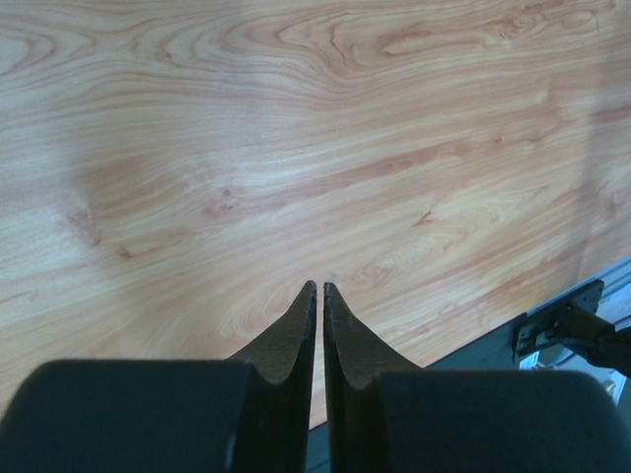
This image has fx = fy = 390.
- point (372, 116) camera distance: 30.5 centimeters
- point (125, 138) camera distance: 23.0 centimeters
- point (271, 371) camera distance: 6.9 centimeters
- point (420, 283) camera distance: 40.7 centimeters
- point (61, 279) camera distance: 24.1 centimeters
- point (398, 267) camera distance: 38.3 centimeters
